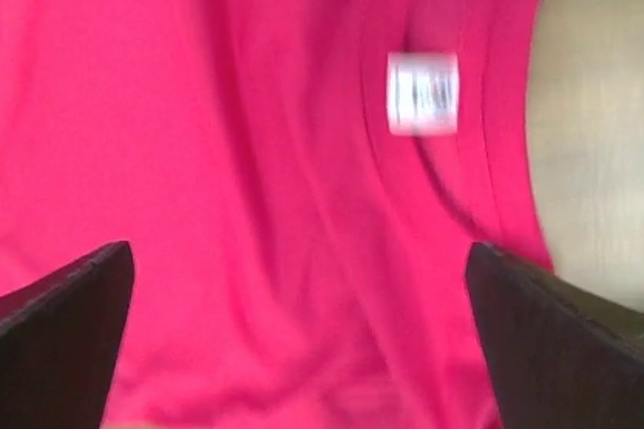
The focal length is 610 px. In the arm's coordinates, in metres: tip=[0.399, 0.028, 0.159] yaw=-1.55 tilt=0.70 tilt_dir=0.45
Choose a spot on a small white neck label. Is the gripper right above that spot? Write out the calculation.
Small white neck label: at (423, 81)
Where the gripper would land: (403, 114)
Gap right in the picture ≈ 0.008 m
Gap up in the picture ≈ 0.016 m
Picture right, in the arm's axes = (cos(yaw), sin(yaw)) = (cos(-1.55), sin(-1.55)) = (0.021, -1.000)
Picture up, in the arm's axes = (-sin(yaw), cos(yaw)) = (1.000, 0.021)
Move = gap right × picture right + gap up × picture up = 0.008 × (0.021, -1.000) + 0.016 × (1.000, 0.021) = (0.016, -0.008) m
Target = tip + move = (0.399, 0.028) + (0.016, -0.008) = (0.415, 0.020) m
Distance to move = √(0.016² + (-0.008)²) = 0.018 m
Lined up (within 0.02 m)? 0.018 < 0.02, so yes
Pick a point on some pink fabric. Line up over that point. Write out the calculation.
Pink fabric: at (98, 22)
Where the gripper would land: (403, 114)
Gap right in the picture ≈ -0.163 m
Gap up in the picture ≈ 0.040 m
Picture right, in the arm's axes = (cos(yaw), sin(yaw)) = (cos(-1.55), sin(-1.55)) = (0.021, -1.000)
Picture up, in the arm's axes = (-sin(yaw), cos(yaw)) = (1.000, 0.021)
Move = gap right × picture right + gap up × picture up = -0.163 × (0.021, -1.000) + 0.040 × (1.000, 0.021) = (0.037, 0.164) m
Target = tip + move = (0.399, 0.028) + (0.037, 0.164) = (0.436, 0.192) m
Distance to move = √(0.037² + 0.164²) = 0.168 m
Lined up to begin with (within 0.02 m)? 0.168 ≥ 0.02, so no
